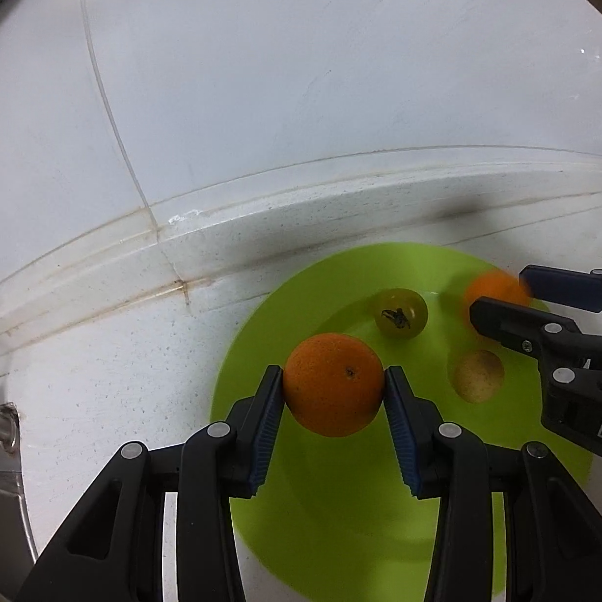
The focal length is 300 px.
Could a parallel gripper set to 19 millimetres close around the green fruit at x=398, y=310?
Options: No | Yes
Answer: No
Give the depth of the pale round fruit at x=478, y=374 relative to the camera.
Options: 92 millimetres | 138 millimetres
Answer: 138 millimetres
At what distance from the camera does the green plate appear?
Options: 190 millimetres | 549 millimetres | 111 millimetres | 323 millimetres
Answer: 111 millimetres
